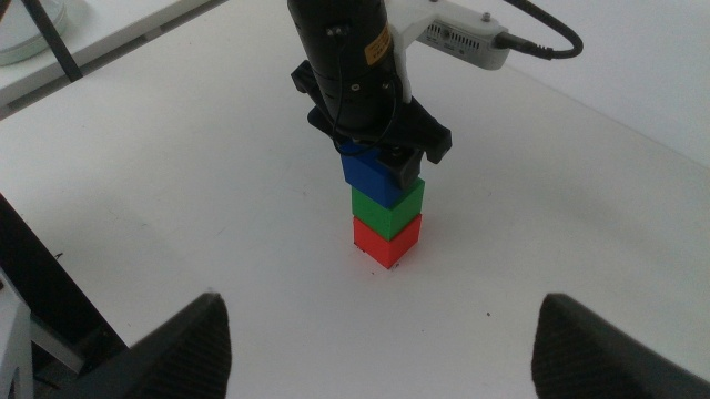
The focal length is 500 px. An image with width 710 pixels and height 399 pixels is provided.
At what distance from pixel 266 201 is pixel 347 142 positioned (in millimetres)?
211

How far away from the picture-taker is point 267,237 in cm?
55.0

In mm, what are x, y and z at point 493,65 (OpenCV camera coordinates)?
(100, -96, 364)

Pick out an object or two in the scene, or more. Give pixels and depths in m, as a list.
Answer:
- blue cube (374, 174): 0.403 m

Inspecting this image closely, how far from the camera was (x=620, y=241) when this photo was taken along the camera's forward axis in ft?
1.791

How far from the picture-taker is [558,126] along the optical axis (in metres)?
0.643

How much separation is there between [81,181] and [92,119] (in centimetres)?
10.4

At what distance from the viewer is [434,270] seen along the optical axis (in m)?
0.524

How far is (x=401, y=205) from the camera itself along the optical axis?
0.454 meters

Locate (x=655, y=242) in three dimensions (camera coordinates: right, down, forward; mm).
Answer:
(324, 47, 545)

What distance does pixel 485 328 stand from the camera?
0.487m

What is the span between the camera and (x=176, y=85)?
0.695 meters

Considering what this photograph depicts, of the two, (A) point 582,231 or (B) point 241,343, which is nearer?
(B) point 241,343

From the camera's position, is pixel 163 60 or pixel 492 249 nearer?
pixel 492 249

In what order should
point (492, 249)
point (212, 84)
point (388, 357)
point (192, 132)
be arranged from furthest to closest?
point (212, 84) > point (192, 132) > point (492, 249) > point (388, 357)

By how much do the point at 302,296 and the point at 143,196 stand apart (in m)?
0.231

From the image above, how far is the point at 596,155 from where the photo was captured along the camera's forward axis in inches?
24.21

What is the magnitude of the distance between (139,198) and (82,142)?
13.0 cm
